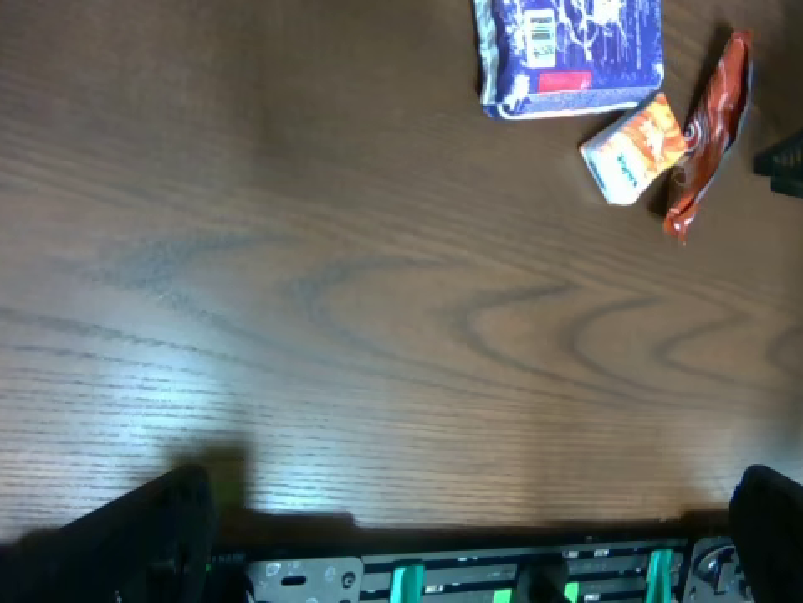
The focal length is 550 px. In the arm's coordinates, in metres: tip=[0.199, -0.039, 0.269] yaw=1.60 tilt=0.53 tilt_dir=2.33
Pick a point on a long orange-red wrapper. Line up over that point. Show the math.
Long orange-red wrapper: pixel (713, 126)
Spot straight below the gripper: (293, 309)
Gap right in the picture ~ 0.327 m
Gap up in the picture ~ 0.139 m
Picture right, in the arm's axes = (cos(yaw), sin(yaw)) = (cos(1.60), sin(1.60)) = (-0.029, 1.000)
Picture up, in the arm's axes = (-sin(yaw), cos(yaw)) = (-1.000, -0.029)
Move = gap right * picture right + gap up * picture up = 0.327 * (-0.029, 1.000) + 0.139 * (-1.000, -0.029) = (-0.148, 0.323) m
New position = tip + move = (0.199, -0.039) + (-0.148, 0.323) = (0.051, 0.284) m
Distance to move = sqrt((-0.148)**2 + 0.323**2) = 0.355 m
Lined up to begin with (within 0.02 m)? 0.355 >= 0.02, so no
